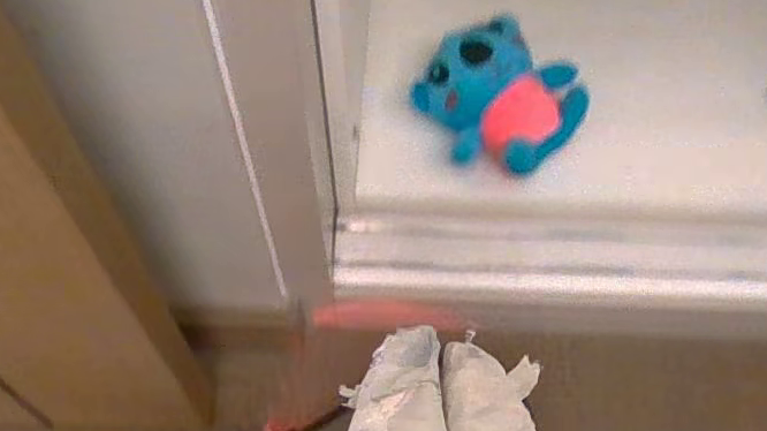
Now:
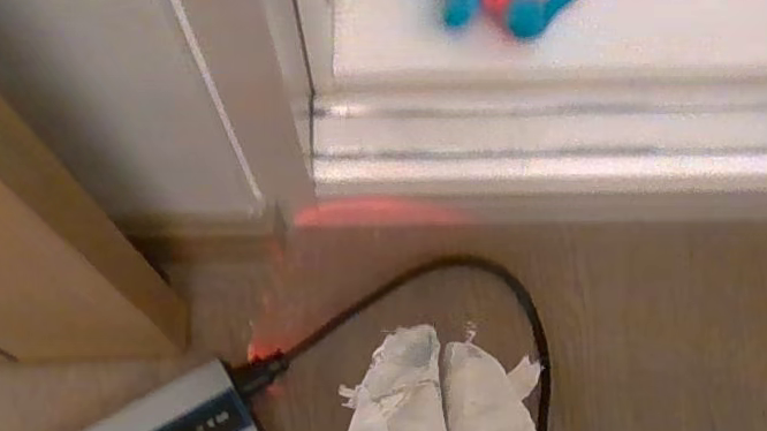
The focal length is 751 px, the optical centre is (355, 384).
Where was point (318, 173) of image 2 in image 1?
[338, 277]
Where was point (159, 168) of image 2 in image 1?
[202, 262]
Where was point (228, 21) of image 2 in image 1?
[277, 140]
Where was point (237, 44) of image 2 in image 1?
[282, 159]
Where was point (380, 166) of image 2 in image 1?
[392, 274]
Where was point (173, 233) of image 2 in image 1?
[209, 323]
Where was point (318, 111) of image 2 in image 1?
[340, 226]
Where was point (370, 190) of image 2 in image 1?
[382, 294]
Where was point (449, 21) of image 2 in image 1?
[456, 159]
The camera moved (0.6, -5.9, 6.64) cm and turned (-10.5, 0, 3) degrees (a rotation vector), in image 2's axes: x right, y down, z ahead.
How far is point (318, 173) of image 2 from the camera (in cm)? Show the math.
Same point in image 1: (338, 277)
Lens distortion: small
Without the rotation = (338, 277) rotated by (10.5, 0, -3) degrees = (328, 132)
Shift in y = 132 − 173 = -41 px
Pixels from centre = 132 − 384 = -252 px
Depth = (focal length × move down − pixels from centre × move ahead) / shift = (751 × (-5.9) − (-252) × 6.64) / (-41) = (-4430.9 − (-1673.28)) / (-41) = -2757.62 / (-41) = 67.3 cm
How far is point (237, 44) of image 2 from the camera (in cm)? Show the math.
Same point in image 1: (282, 159)
Lens distortion: small
Without the rotation = (282, 159) rotated by (10.5, 0, -3) degrees = (260, 3)
Shift in y = 3 − 44 = -41 px
Pixels from centre = 3 − 384 = -381 px
Depth = (focal length × move down − pixels from centre × move ahead) / shift = (751 × (-5.9) − (-381) × 6.64) / (-41) = (-4430.9 − (-2529.84)) / (-41) = -1901.06 / (-41) = 46.4 cm
